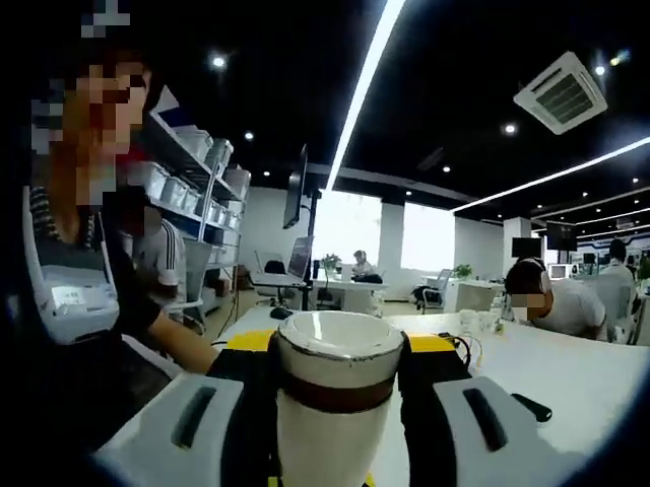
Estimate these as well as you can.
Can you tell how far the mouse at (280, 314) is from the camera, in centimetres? 76.2
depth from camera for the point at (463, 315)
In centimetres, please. 72.6
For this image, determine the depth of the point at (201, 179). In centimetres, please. 207.4
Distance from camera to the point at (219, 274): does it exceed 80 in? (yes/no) yes
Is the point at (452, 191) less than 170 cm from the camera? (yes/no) no
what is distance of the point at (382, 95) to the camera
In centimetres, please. 213.7
